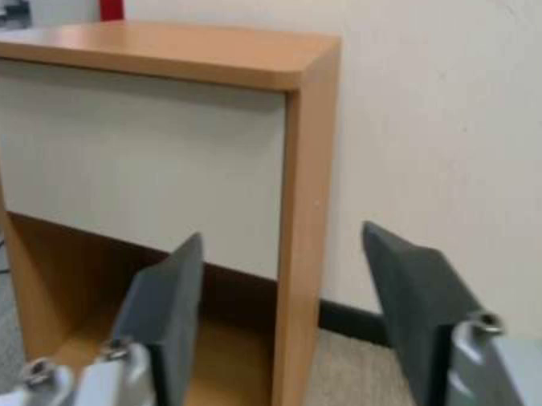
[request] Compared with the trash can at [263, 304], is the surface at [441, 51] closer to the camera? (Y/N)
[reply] Not in view
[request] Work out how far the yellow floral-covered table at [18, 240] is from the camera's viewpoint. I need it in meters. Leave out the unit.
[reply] No yellow floral-covered table in view
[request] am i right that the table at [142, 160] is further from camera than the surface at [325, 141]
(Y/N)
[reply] N
